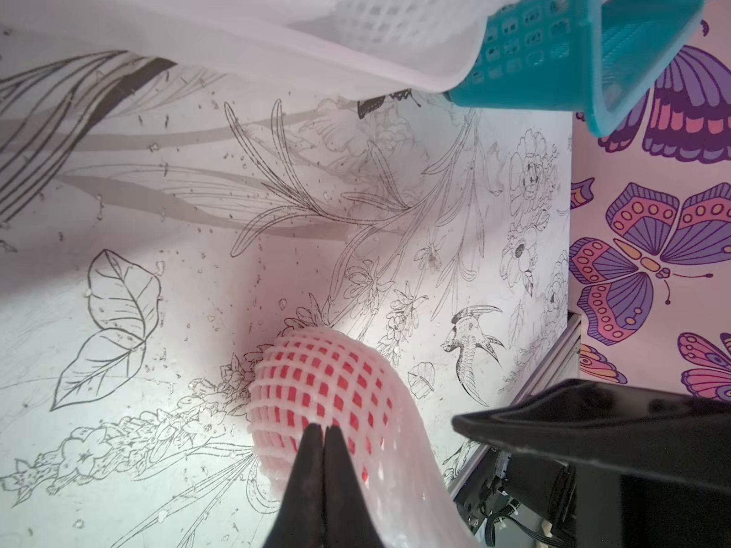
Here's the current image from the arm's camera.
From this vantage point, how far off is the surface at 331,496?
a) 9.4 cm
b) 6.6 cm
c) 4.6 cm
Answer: b
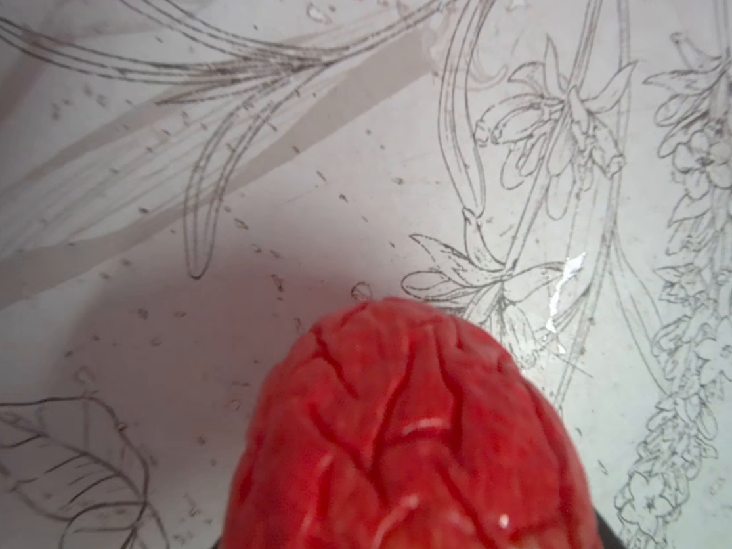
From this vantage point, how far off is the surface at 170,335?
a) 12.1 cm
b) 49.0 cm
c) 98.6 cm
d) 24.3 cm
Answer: a
